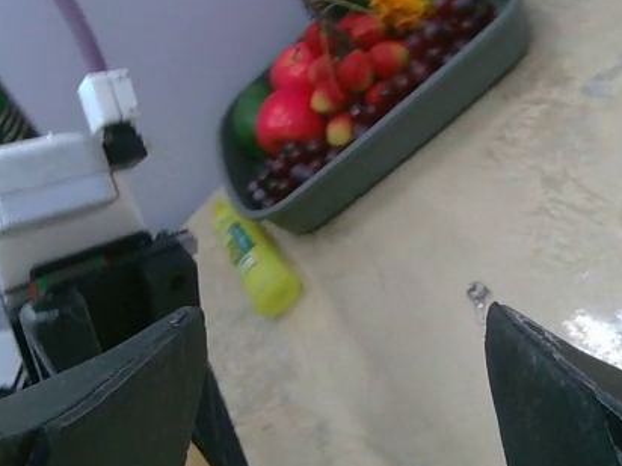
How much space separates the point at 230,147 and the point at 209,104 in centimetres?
8.6

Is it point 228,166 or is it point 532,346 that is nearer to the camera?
point 532,346

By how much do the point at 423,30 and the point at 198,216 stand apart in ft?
1.24

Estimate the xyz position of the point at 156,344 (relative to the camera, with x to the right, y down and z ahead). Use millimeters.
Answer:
(-29, 21, 113)

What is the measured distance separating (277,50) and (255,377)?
0.41 metres

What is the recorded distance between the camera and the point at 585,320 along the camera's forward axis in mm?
373

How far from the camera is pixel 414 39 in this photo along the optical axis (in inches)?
21.52

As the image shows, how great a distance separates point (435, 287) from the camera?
1.532ft

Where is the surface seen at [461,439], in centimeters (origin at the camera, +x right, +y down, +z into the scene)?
(9.9, 13.7, 38.5)

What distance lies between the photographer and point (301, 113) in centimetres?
62.0

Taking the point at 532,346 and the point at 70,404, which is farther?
the point at 532,346

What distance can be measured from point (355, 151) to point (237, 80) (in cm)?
28.4

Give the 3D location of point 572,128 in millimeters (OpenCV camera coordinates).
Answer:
(209, -83, 462)

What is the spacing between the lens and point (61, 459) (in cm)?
7.6

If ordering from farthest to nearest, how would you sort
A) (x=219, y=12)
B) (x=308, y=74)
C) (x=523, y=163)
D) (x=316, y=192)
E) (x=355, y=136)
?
(x=219, y=12) > (x=308, y=74) > (x=355, y=136) > (x=316, y=192) > (x=523, y=163)

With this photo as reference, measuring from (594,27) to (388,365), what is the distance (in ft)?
1.13

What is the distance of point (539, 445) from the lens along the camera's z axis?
101 millimetres

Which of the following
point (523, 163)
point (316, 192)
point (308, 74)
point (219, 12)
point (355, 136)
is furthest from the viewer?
point (219, 12)

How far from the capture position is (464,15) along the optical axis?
1.754 ft

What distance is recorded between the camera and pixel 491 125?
1.716ft

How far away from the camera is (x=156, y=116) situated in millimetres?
736

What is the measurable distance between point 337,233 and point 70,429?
50.5 centimetres
